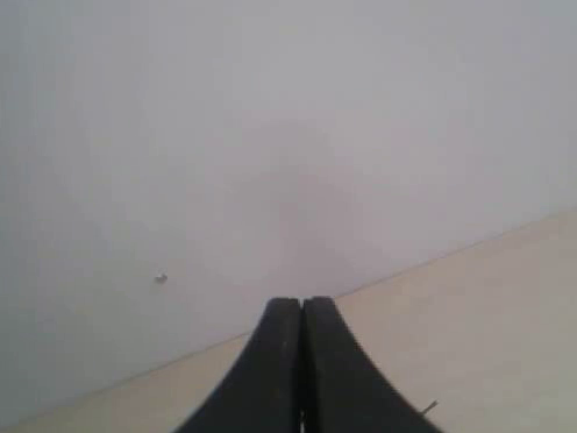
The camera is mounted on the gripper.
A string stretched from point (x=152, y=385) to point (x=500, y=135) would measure 546 mm.
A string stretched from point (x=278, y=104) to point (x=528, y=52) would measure 273 mm.
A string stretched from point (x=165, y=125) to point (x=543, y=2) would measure 430 mm.
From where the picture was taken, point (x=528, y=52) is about 596 mm away.
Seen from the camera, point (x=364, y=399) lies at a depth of 80 mm.
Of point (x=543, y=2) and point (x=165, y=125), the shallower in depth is point (x=543, y=2).
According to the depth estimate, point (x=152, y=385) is 790 mm from the camera.
